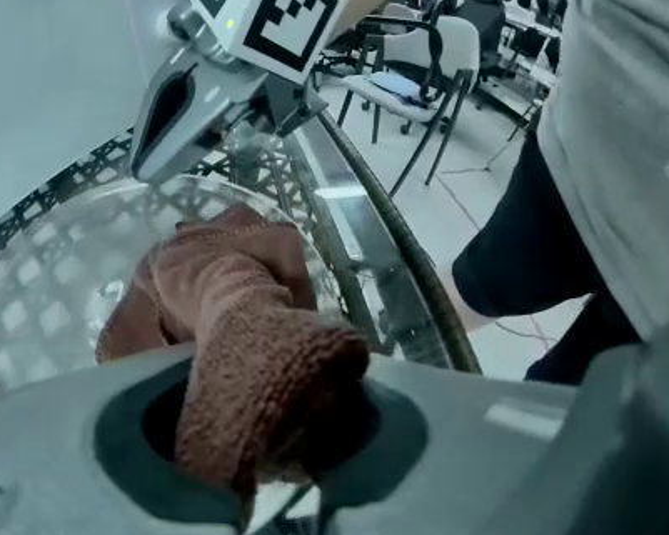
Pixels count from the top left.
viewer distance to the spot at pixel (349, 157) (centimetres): 24
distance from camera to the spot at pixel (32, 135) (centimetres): 10
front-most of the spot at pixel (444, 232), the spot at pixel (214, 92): spot at pixel (214, 92)
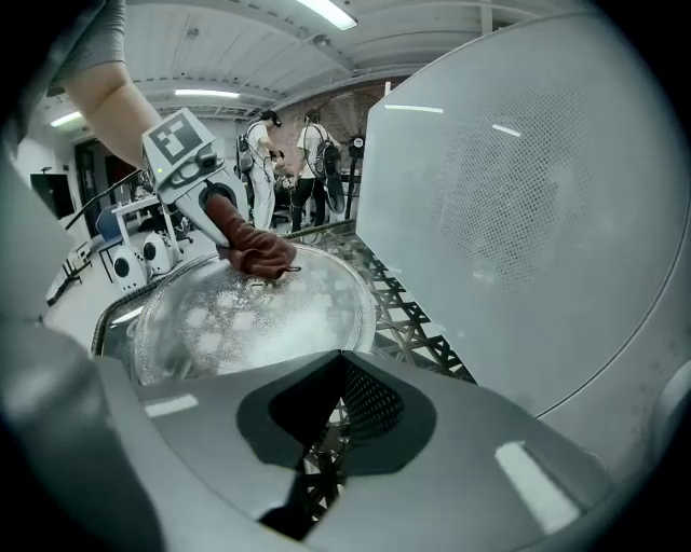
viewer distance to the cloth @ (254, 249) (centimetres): 20
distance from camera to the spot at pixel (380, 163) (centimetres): 21
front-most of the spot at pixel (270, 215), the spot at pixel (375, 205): spot at pixel (375, 205)
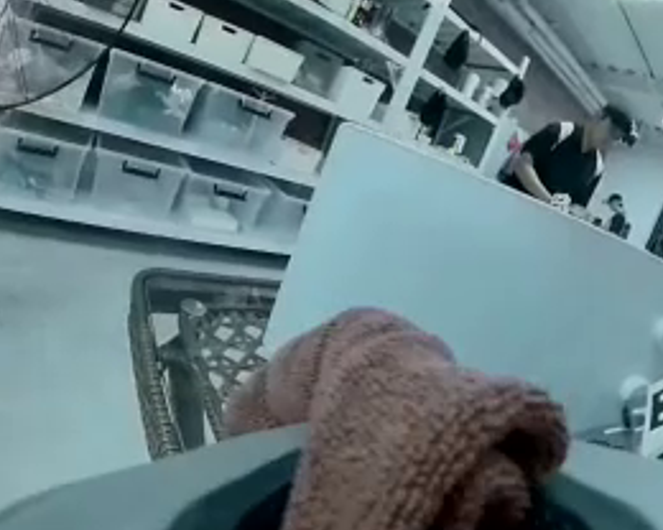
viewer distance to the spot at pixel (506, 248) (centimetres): 34
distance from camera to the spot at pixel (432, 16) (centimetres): 195
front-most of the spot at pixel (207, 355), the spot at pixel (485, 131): spot at pixel (207, 355)
